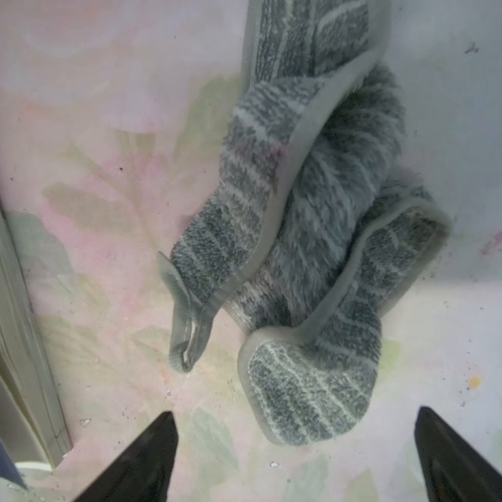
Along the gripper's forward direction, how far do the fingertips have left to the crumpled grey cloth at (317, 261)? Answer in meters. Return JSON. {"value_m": 0.027}
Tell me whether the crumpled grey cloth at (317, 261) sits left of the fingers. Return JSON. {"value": false}
